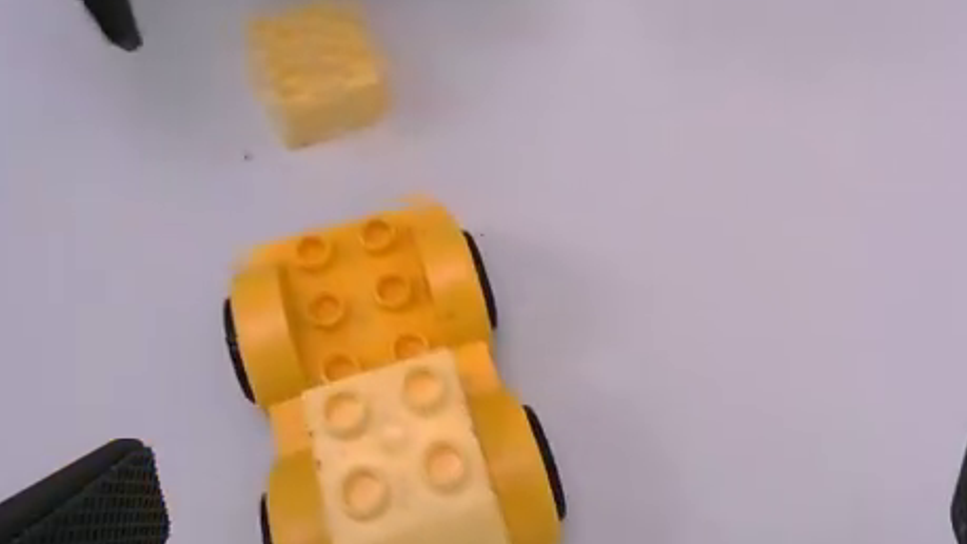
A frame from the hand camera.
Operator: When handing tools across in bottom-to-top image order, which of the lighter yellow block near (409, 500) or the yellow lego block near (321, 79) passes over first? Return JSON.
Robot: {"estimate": "the lighter yellow block"}
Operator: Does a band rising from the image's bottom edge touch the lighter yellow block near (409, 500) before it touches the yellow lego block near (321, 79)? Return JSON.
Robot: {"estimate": "yes"}
